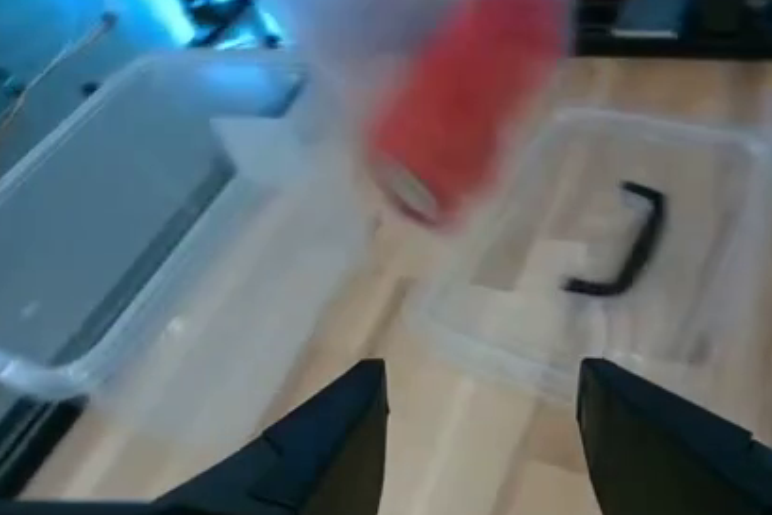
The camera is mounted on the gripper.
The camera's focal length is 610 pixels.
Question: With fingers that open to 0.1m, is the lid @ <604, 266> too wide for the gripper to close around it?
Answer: Yes.

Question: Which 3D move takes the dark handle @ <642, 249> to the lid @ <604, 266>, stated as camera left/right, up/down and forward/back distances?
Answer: Left 0.025m / down 0.011m / forward 0.003m.

